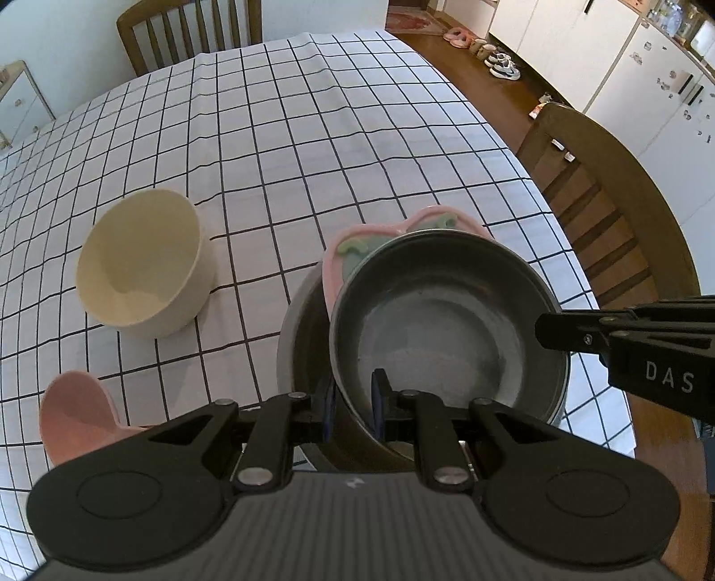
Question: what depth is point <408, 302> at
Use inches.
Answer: Roughly 7.0 inches.

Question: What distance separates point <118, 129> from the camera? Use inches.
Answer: Roughly 12.6 inches.

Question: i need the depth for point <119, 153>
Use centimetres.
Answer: Roughly 30.3 centimetres.

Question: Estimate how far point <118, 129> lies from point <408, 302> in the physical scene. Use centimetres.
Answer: Roughly 43.4 centimetres.

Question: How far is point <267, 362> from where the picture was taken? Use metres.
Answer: Roughly 0.235 metres.

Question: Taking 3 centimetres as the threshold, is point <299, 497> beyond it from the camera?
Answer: Yes.

